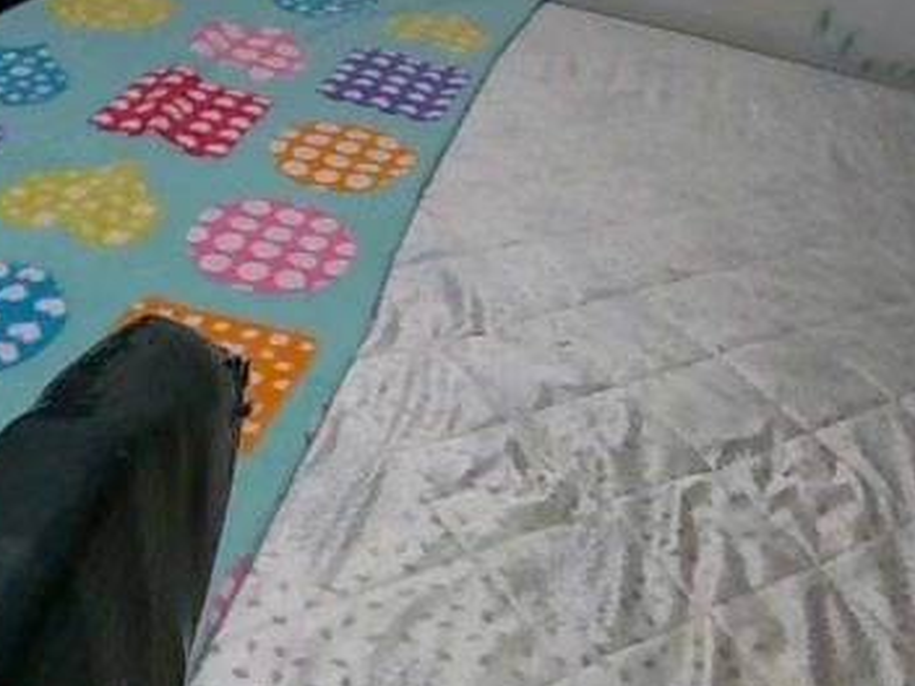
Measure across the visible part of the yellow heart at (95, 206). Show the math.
True size ≈ 11.2 cm
Opposite edges: (2, 218), (155, 200)
Size in pixels = sqrt((155 - 2)^2 + (218 - 200)^2) = 154 px
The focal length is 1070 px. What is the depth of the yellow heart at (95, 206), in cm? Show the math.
Depth = focal length * true size / size in pixels = 1070 * 11.2 / 154 = 77.8 cm
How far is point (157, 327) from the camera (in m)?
0.093
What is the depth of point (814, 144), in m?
1.192
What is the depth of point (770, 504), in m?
0.693
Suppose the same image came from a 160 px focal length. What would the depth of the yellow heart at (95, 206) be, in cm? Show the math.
Depth = focal length * true size / size in pixels = 160 * 11.2 / 154 = 11.6 cm
